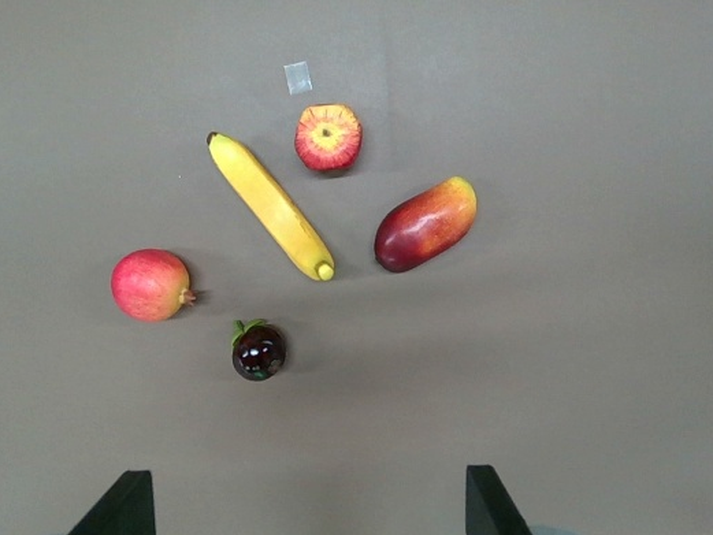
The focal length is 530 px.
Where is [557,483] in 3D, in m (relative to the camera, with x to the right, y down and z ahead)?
(0.245, 0.264, 0.641)

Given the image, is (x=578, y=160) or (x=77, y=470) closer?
(x=578, y=160)

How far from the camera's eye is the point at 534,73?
1.824 ft

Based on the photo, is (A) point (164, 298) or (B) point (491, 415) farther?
(B) point (491, 415)

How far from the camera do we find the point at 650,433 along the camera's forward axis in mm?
628

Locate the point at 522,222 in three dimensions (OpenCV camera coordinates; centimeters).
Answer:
(18.1, -4.9, 58.4)

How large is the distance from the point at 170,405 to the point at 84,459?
0.444 ft

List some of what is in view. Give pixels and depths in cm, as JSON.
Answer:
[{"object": "apple", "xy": [330, 137], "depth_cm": 51.0}, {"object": "banana", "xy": [270, 207], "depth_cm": 54.7}]

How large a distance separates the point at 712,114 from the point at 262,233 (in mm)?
494

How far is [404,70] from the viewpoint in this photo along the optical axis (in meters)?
0.557

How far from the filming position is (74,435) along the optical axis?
63.5 centimetres

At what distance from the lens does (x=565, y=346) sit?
0.609 m

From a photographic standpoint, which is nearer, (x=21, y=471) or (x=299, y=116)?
(x=299, y=116)

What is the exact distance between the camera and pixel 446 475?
0.640m

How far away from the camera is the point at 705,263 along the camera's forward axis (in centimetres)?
59.0

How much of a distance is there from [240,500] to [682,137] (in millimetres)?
655

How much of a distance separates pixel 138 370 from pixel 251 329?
0.523 feet

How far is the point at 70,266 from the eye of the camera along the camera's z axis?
596 mm
